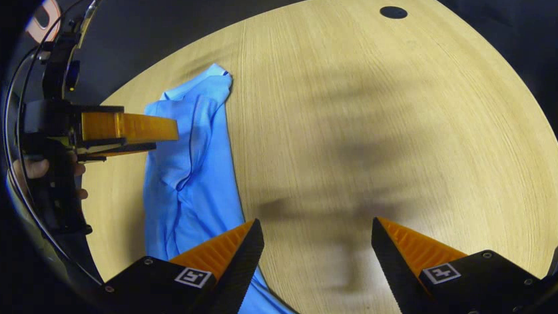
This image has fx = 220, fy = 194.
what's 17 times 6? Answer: 102
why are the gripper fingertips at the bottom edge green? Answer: They aren't green, they're orange.
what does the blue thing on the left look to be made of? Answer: It looks like soft fabric.
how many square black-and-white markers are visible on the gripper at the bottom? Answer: There are two markers.
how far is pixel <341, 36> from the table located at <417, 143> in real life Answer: Measured point to point, the table located at <417, 143> and pixel <341, 36> are 237 mm apart.
